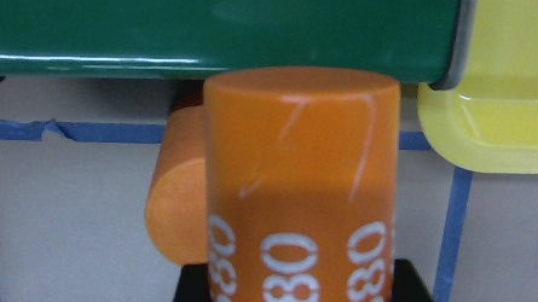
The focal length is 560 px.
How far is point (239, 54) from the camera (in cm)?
18.3
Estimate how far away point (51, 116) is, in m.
0.259
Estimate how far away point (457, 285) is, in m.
0.303
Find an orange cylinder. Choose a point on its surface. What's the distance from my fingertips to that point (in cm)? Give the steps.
Where the fingertips would meet: at (295, 294), depth ≈ 16.0 cm
Orange cylinder: at (301, 149), depth ≈ 11.3 cm
Ahead = object depth - fingertip depth = 11.3 - 16.0 = -4.7 cm
Right of the fingertips ≈ -0.2 cm
Down from the fingertips ≈ -4.6 cm
Total distance = √(ahead² + right² + down²) = √((-4.7)² + (-0.2)² + (-4.6)²) = 6.6 cm
